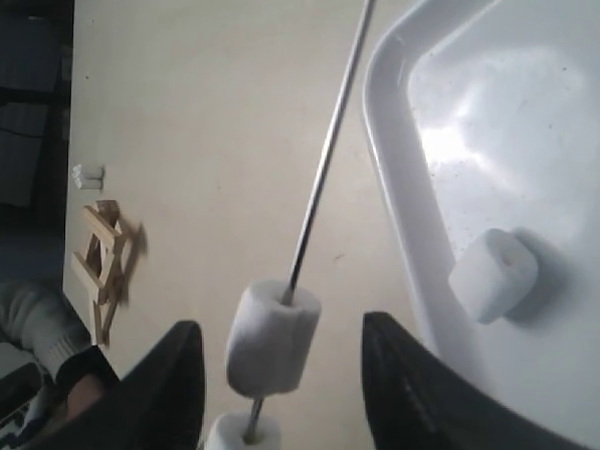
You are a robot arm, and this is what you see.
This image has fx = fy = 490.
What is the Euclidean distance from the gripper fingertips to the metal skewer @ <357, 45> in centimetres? ~16.7cm
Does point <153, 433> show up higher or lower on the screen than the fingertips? Lower
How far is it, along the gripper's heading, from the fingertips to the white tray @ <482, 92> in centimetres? ~8.3cm
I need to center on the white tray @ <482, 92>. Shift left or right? Right
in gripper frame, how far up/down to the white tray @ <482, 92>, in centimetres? 5.4cm up
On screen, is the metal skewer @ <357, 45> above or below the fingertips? Above
